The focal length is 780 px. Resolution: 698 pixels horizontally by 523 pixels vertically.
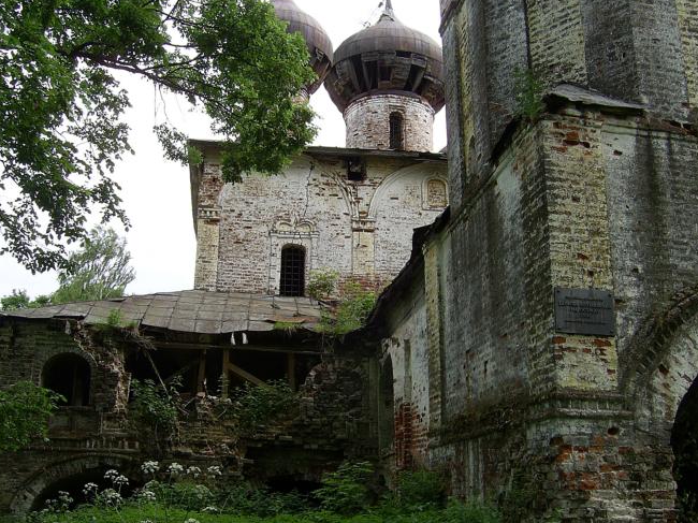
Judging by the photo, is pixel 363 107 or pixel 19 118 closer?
pixel 19 118

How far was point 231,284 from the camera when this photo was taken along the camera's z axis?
18.7 metres

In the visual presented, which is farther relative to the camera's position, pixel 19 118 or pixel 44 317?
pixel 44 317

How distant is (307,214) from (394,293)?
6.23 meters

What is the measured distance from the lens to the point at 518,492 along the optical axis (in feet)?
24.7

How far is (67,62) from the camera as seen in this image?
29.0ft

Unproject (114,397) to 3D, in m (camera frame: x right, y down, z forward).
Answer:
(-4.41, 2.56, 14.62)

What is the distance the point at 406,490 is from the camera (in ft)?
33.4

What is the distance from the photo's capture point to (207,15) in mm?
10199

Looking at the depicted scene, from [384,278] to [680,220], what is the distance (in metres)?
11.7

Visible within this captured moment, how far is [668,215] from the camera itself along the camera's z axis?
7.88 meters

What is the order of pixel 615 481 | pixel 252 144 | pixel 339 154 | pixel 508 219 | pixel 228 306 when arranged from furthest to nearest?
1. pixel 339 154
2. pixel 228 306
3. pixel 252 144
4. pixel 508 219
5. pixel 615 481

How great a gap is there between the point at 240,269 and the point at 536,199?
11.9 m

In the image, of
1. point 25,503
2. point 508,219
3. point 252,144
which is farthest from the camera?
point 25,503

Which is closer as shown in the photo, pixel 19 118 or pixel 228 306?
pixel 19 118

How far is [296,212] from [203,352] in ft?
17.1

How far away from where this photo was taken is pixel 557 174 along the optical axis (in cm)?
771

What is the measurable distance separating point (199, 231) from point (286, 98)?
8.64 meters

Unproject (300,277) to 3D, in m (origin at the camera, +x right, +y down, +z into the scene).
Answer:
(-1.21, 0.40, 19.40)

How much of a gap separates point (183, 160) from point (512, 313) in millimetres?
5750

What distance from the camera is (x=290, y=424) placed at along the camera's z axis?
14506mm

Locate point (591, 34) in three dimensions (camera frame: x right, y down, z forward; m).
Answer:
(2.78, -2.60, 9.10)

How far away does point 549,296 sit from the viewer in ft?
24.3
